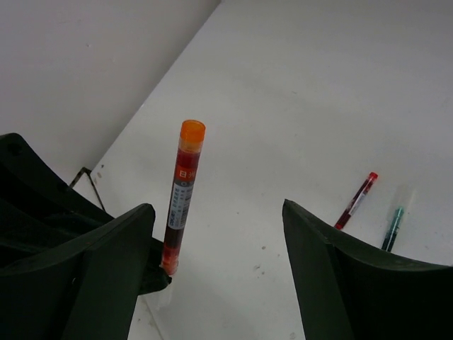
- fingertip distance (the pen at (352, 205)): 23.6 centimeters
